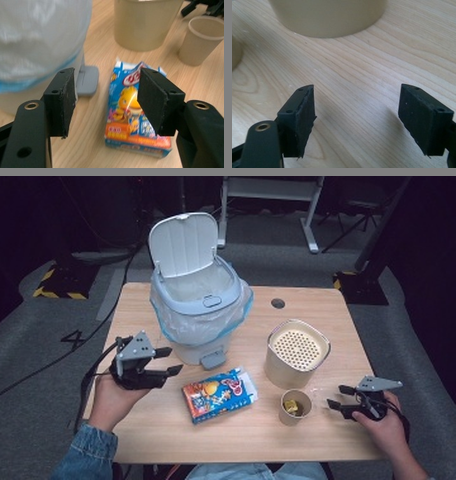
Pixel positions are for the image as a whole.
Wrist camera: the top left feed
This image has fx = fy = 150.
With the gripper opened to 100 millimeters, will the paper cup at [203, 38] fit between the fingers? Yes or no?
Yes.
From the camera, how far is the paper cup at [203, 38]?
275 millimeters.
